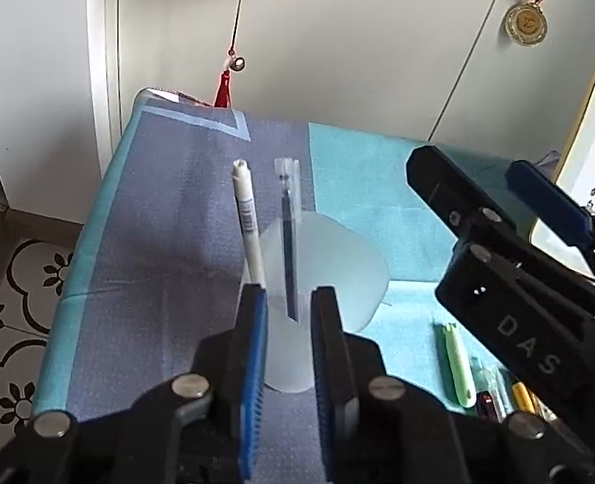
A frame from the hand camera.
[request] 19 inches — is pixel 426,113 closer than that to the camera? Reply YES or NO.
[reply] NO
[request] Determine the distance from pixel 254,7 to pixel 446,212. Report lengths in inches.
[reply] 20.1 inches
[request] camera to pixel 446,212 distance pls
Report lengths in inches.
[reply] 6.3 inches
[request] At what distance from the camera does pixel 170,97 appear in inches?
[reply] 17.6 inches
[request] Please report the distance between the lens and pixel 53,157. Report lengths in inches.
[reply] 27.6 inches
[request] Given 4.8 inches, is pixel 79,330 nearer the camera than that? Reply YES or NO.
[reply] NO
